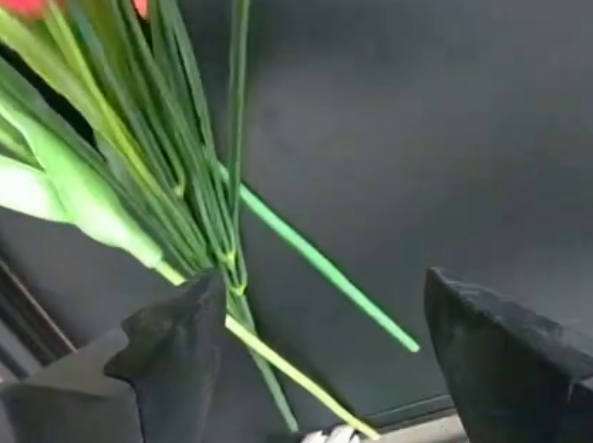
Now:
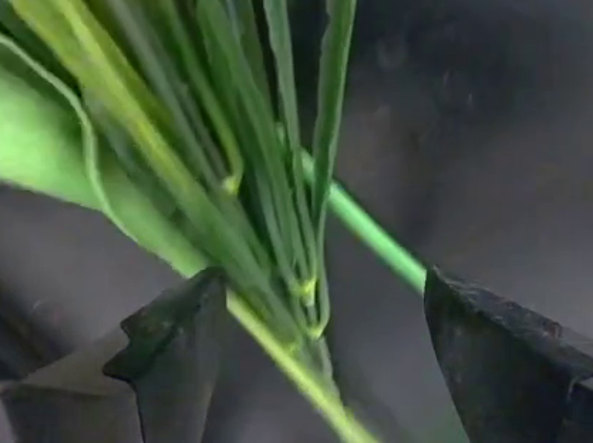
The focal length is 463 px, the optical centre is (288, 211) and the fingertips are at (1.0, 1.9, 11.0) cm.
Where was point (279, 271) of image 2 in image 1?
[210, 245]
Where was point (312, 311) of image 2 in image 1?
[234, 275]
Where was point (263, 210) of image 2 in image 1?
[199, 204]
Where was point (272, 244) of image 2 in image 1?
[205, 228]
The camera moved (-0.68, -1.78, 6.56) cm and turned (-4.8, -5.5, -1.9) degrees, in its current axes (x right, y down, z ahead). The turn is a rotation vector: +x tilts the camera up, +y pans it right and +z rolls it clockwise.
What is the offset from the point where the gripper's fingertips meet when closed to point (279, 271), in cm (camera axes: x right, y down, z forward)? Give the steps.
Match in image 1: (210, 245)
Lens distortion: small
Corrected for the turn = (210, 245) rotated by (4.8, 5.5, 1.9) degrees = (255, 204)
Disparity in y = 204 − 271 = -67 px
Pixels from centre = 204 − 211 = -7 px
Depth = (focal length × move down − pixels from centre × move ahead) / disparity = (463 × (-1.78) − (-7) × 6.56) / (-67) = (-824.14 − (-45.92)) / (-67) = -778.22 / (-67) = 11.6 cm
Right of the camera = (x − centre x) × depth / focal length = (279 − 288) × 11.6 / 463 = -0.2 cm
Down from the camera = (y − centre y) × depth / focal length = (271 − 211) × 11.6 / 463 = 1.5 cm
From the fingertips = (right, down, depth) − fingertips = (-0.2, 1.5, 11.6) − (1.0, 1.9, 11.0) = (-1.2, -0.4, 0.6) cm
Between the fingers? maybe
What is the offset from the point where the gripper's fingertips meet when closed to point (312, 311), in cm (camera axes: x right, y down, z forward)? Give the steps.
Match in image 1: (234, 275)
Lens distortion: small
Corrected for the turn = (234, 275) rotated by (4.8, 5.5, 1.9) degrees = (278, 234)
Disparity in y = 234 − 311 = -77 px
Pixels from centre = 234 − 211 = 23 px
Depth = (focal length × move down − pixels from centre × move ahead) / disparity = (463 × (-1.78) − 23 × 6.56) / (-77) = (-824.14 − 150.88) / (-77) = -975.02 / (-77) = 12.7 cm
Right of the camera = (x − centre x) × depth / focal length = (312 − 288) × 12.7 / 463 = 0.7 cm
Down from the camera = (y − centre y) × depth / focal length = (311 − 211) × 12.7 / 463 = 2.7 cm
From the fingertips = (right, down, depth) − fingertips = (0.7, 2.7, 12.7) − (1.0, 1.9, 11.0) = (-0.3, 0.8, 1.7) cm
Between the fingers? maybe
